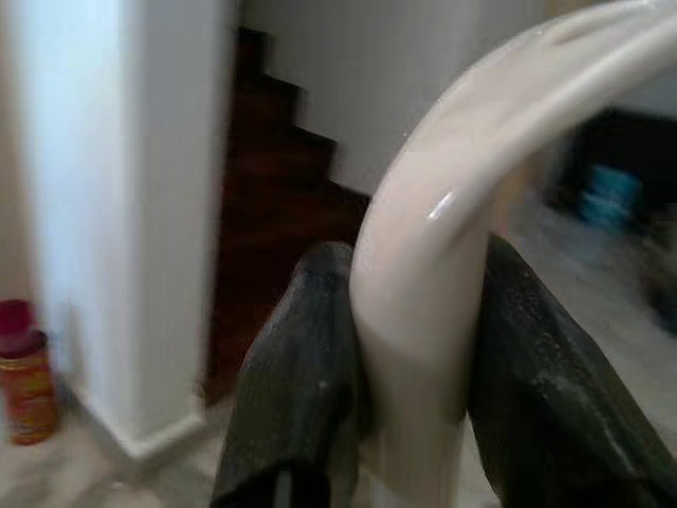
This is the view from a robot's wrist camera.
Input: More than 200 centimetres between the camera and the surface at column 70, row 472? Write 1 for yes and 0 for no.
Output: 0
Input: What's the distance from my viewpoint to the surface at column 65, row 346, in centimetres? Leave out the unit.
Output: 89.7
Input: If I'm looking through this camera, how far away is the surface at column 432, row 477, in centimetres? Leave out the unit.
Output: 7.8
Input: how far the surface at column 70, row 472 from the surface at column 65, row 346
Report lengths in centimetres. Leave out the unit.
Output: 25.5
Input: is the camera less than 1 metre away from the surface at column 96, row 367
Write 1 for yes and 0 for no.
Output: 1
